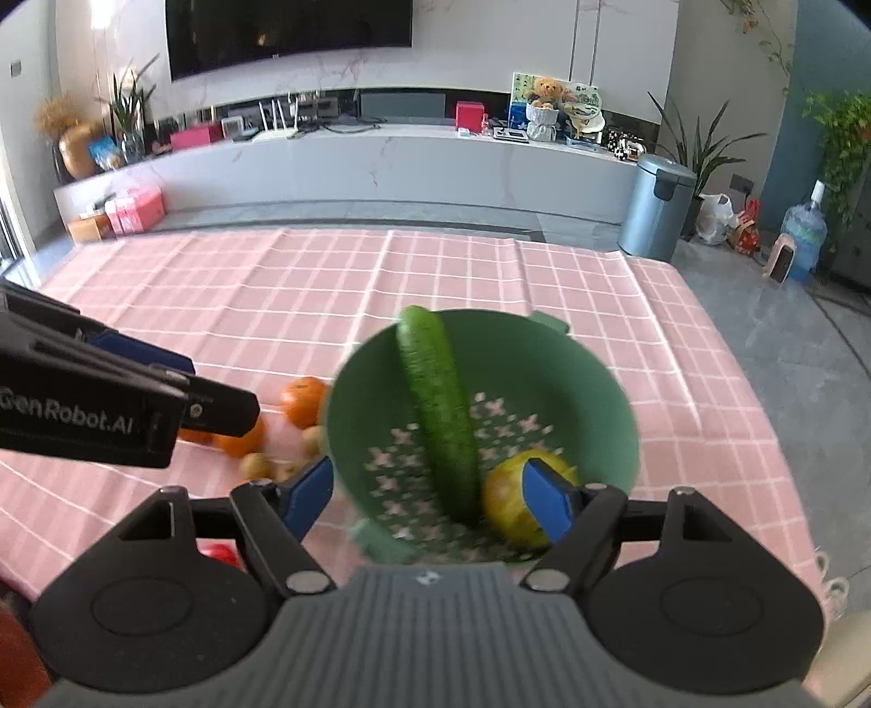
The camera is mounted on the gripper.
1. Please say whether the yellow-green round fruit at 506,510 appears left or right of the grey bin at 663,183 in the photo.
A) right B) left
B
2. Assess: is the long cucumber narrow enough for a finger spread of 7 cm?
A) Yes B) No
A
3. Which way along the image's horizontal axis does the grey bin at 663,183 need to go to meet the long cucumber? Select left or right.
A) left B) right
A
